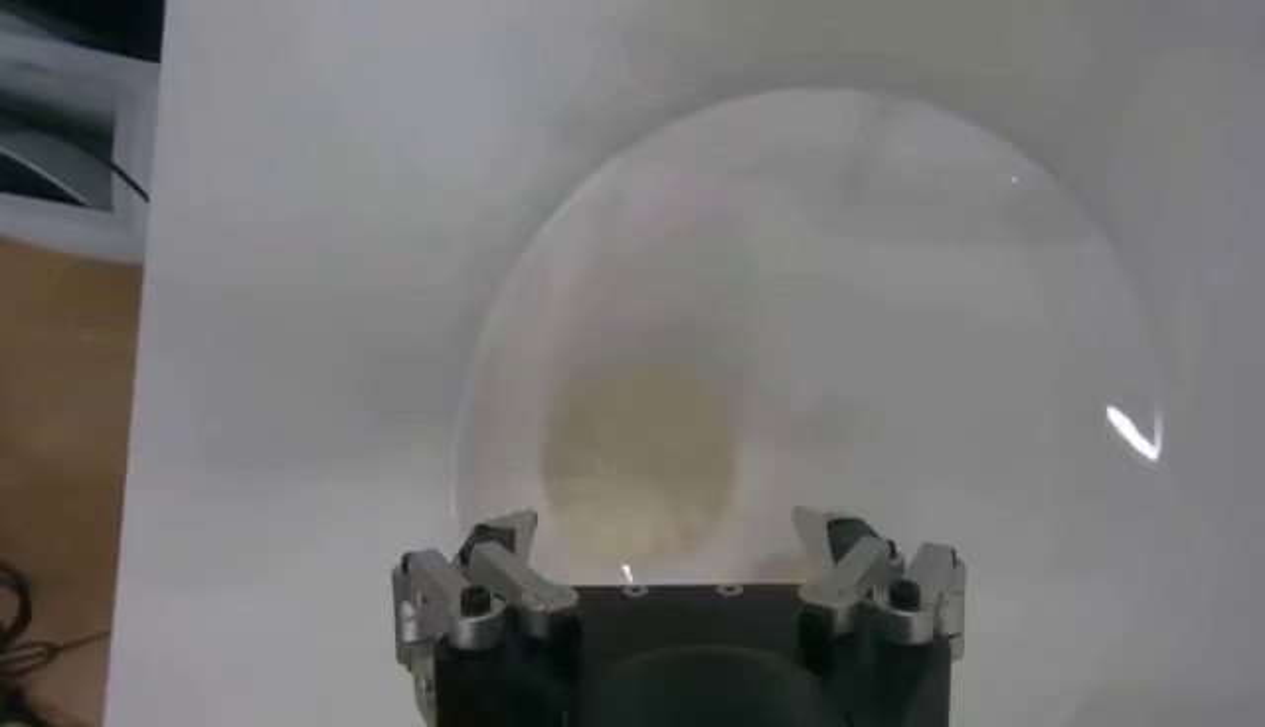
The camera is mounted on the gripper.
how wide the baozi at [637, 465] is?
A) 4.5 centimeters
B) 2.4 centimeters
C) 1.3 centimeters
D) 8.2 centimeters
D) 8.2 centimeters
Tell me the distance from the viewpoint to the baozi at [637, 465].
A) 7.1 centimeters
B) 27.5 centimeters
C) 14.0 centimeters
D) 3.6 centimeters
B) 27.5 centimeters
